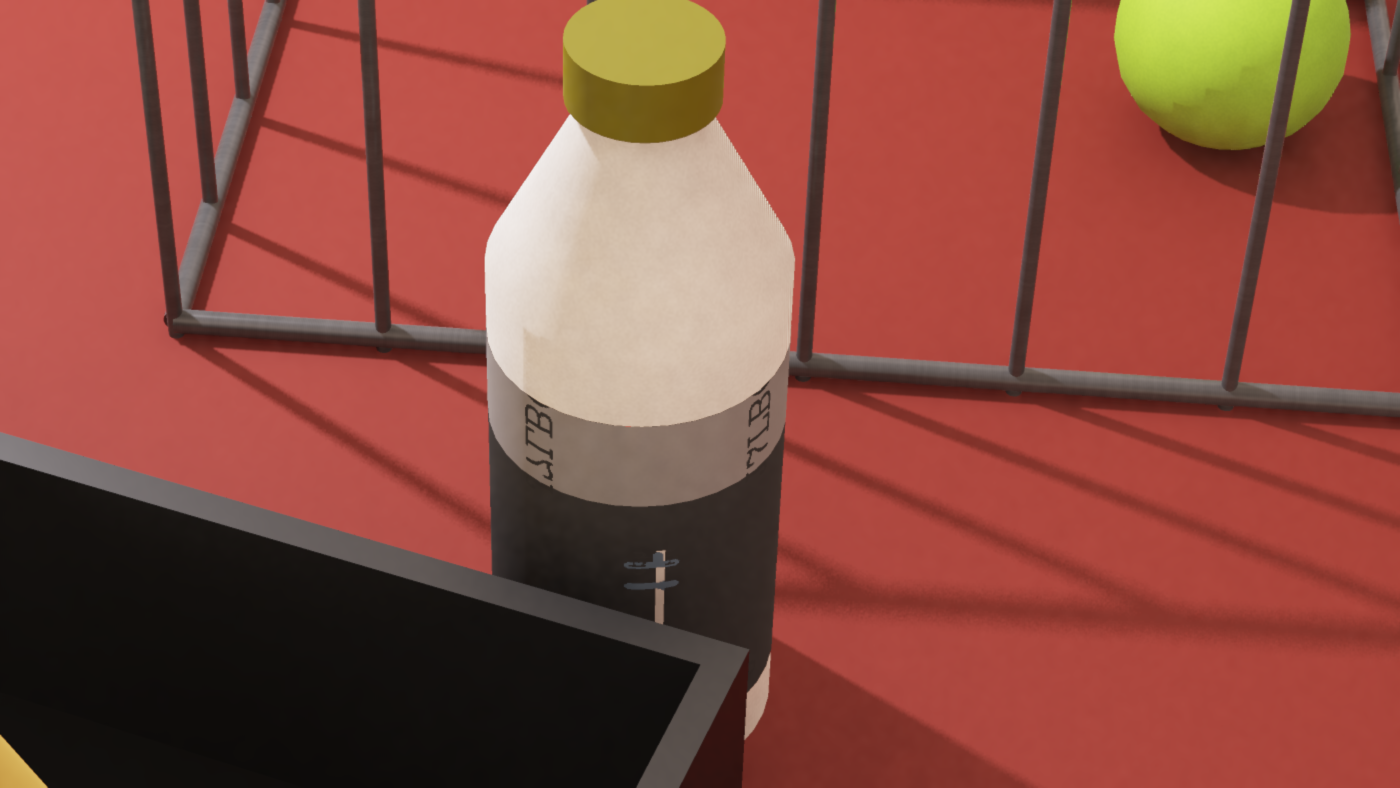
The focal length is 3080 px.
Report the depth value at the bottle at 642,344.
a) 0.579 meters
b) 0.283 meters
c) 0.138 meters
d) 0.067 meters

a

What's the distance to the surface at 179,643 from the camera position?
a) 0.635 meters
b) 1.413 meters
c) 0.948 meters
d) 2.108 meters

a

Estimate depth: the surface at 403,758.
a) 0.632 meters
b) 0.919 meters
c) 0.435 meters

a

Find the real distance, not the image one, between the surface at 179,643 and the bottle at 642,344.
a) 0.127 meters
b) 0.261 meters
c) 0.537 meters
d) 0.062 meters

a

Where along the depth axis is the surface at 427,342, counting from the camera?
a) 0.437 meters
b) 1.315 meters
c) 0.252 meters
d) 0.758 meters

d

